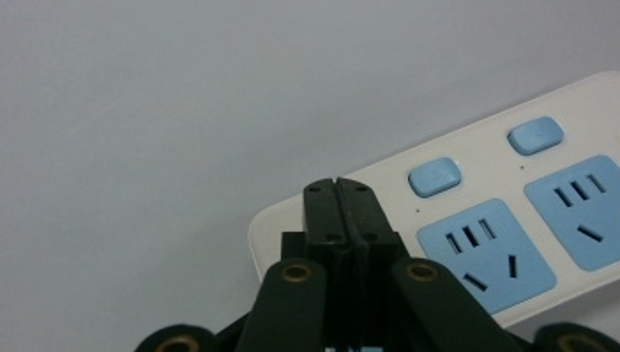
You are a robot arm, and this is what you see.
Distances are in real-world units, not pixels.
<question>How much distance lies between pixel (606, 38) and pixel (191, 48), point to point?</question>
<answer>23.3 centimetres.</answer>
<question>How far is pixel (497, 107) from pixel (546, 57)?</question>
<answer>4.2 centimetres.</answer>
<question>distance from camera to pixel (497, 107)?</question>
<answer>19.2 centimetres.</answer>
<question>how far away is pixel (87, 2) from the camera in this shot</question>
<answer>27.9 centimetres.</answer>
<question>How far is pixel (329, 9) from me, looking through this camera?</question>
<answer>24.1 centimetres.</answer>
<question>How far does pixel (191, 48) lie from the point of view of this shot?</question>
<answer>24.2 centimetres.</answer>
